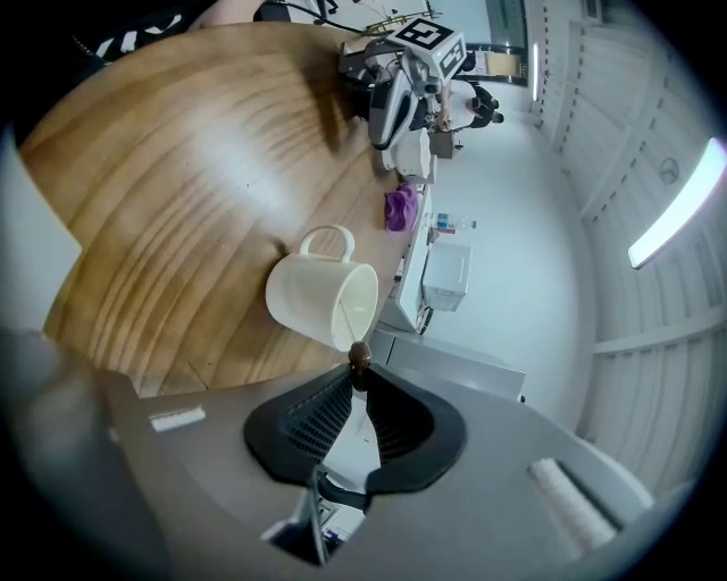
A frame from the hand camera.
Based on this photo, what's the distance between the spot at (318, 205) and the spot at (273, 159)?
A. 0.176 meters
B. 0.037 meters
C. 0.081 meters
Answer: C
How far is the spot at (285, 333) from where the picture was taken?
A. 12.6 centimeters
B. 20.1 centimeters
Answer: B
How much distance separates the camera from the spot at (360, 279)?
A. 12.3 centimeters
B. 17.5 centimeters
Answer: B
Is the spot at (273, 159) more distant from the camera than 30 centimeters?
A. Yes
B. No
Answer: B
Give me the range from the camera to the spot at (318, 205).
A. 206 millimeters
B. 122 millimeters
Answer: A
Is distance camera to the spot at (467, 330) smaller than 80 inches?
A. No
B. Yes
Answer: B
